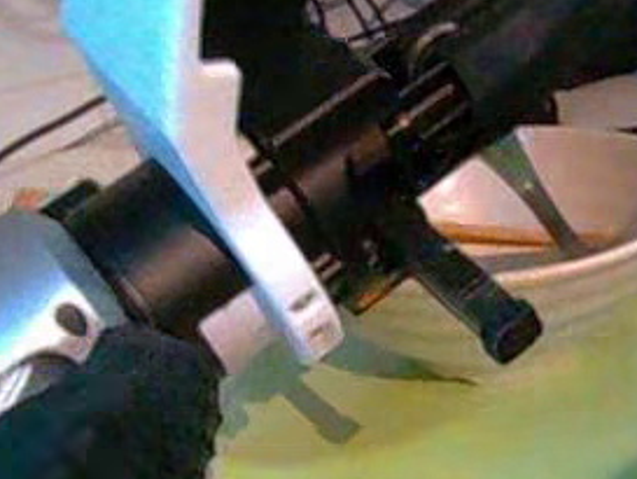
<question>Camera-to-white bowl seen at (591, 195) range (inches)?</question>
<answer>14.9</answer>
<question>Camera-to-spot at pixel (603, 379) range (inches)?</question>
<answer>12.9</answer>
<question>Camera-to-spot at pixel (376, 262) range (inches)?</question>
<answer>8.4</answer>
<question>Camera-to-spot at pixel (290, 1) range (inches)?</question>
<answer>6.4</answer>
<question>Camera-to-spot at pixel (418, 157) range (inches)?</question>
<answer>8.2</answer>
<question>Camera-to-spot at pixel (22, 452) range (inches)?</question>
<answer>3.1</answer>
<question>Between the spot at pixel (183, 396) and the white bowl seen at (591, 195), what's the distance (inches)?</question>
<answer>12.2</answer>
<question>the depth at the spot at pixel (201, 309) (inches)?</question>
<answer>7.5</answer>
